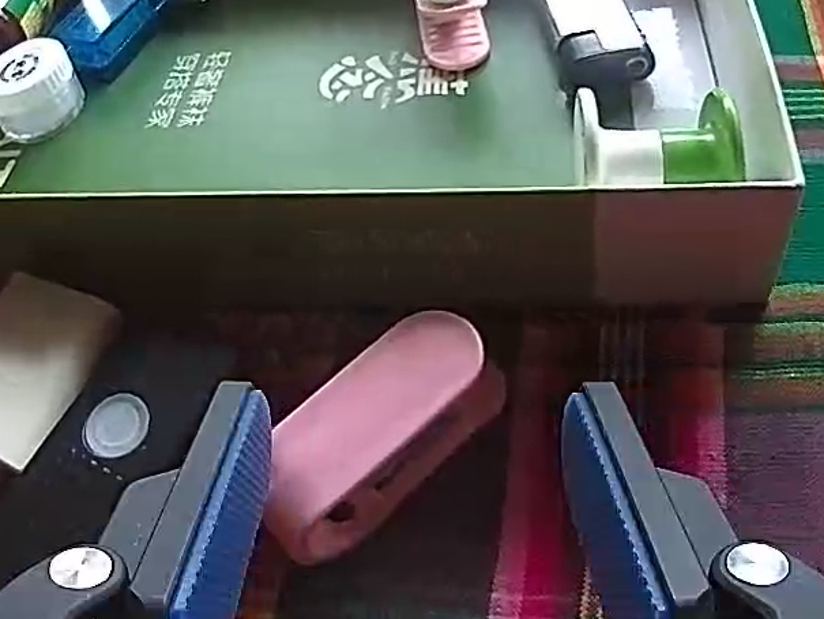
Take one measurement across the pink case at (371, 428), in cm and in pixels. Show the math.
True size ≈ 2.3 cm
Edges: (330, 379), (417, 484)
Size in pixels = √((417 − 330)² + (484 − 379)²) = 136 px
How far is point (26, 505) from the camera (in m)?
0.128
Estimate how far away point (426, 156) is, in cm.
19.7
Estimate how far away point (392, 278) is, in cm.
16.1
